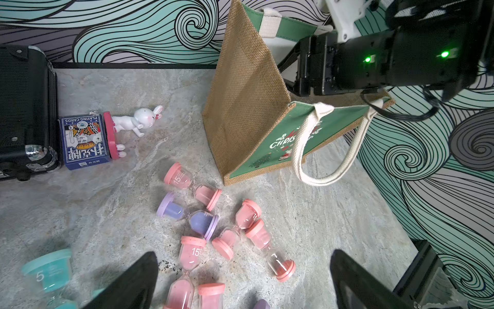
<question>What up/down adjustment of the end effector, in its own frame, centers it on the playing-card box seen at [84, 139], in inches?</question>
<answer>0.8 in down</answer>
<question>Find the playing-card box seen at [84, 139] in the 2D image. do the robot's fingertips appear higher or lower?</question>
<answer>lower</answer>
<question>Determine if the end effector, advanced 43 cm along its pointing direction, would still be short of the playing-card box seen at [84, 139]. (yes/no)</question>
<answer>no</answer>
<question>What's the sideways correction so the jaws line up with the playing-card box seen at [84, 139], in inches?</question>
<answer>10.9 in left</answer>
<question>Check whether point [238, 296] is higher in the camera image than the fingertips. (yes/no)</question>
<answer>no</answer>
